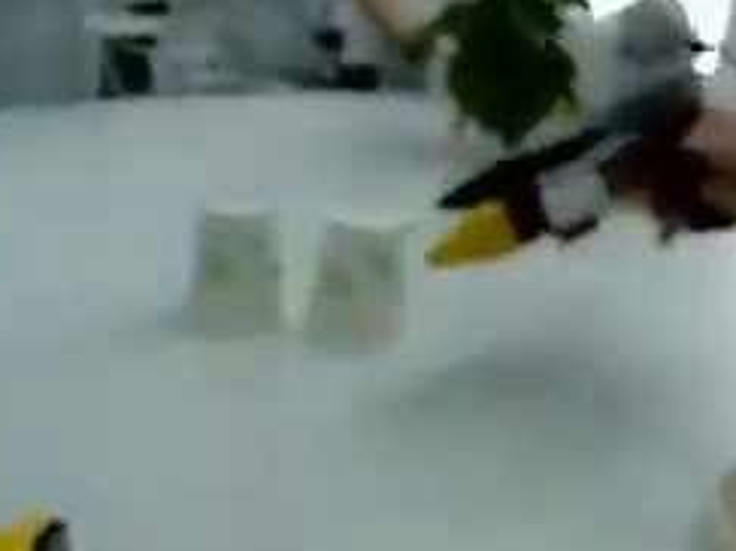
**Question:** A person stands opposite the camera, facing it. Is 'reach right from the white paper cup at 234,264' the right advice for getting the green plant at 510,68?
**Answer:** no

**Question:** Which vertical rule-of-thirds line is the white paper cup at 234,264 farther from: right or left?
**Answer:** right

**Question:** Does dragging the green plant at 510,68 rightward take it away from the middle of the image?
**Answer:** yes

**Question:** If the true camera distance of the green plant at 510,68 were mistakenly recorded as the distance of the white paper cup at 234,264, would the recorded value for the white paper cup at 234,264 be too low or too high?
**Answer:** too high

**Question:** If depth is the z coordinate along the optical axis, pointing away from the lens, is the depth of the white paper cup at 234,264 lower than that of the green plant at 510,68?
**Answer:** yes

